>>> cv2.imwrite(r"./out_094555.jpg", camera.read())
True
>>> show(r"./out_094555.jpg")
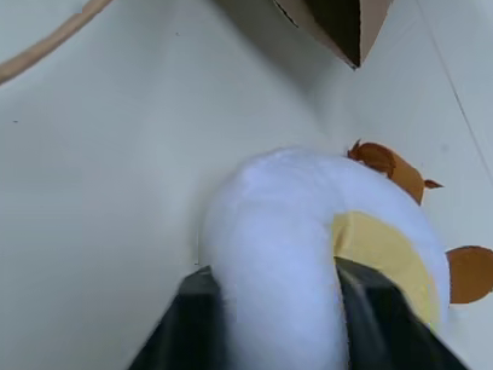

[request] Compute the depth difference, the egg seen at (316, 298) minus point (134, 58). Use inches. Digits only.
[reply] -2
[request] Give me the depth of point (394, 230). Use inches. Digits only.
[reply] 4
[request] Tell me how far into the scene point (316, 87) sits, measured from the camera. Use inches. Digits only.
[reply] 7
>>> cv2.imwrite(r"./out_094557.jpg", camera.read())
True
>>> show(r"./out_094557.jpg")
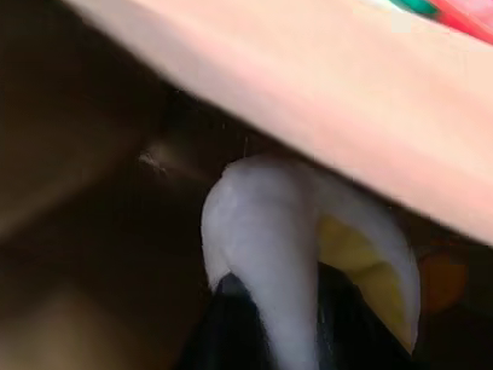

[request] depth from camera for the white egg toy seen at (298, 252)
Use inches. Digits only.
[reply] 3
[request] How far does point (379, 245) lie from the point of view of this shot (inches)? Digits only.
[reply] 4
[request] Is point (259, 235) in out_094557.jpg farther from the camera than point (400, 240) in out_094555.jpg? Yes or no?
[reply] no
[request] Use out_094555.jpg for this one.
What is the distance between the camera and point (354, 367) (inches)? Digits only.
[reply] 3
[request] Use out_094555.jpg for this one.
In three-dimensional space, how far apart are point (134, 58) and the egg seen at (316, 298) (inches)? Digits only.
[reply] 3
